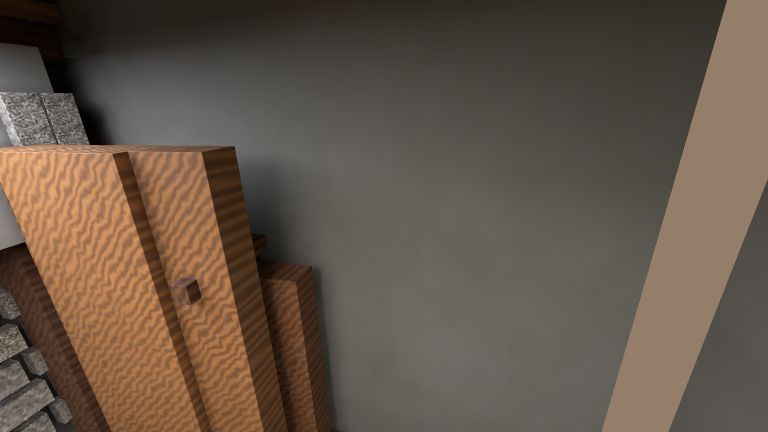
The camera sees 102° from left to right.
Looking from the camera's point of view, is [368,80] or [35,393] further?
[35,393]

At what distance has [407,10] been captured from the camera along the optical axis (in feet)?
3.73

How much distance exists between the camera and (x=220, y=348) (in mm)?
1268

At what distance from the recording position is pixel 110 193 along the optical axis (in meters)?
1.06

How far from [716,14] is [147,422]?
2.73 meters

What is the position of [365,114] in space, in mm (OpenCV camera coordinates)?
(-77, -421, 1302)

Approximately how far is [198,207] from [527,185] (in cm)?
119.9

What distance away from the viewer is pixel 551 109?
1124 mm

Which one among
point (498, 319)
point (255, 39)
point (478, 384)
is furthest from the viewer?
point (478, 384)

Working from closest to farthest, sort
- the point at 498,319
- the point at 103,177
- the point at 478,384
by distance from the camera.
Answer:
the point at 103,177 → the point at 498,319 → the point at 478,384

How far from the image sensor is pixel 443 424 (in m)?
1.77

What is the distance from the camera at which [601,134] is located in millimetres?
1110

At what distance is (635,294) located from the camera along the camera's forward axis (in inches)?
49.71

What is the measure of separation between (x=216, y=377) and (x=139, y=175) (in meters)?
0.88

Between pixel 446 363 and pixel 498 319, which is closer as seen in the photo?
pixel 498 319

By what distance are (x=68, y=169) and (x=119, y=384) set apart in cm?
103.9

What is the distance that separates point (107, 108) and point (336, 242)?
4.579 ft

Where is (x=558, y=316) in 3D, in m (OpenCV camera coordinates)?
(0.766, 0.441, 1.379)

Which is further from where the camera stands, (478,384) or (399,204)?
(478,384)

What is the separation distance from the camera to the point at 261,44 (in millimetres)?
1316

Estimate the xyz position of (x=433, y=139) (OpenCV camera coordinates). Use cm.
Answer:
(19.9, -30.8, 126.4)

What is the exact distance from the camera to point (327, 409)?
1810 mm

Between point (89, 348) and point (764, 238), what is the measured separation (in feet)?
8.77
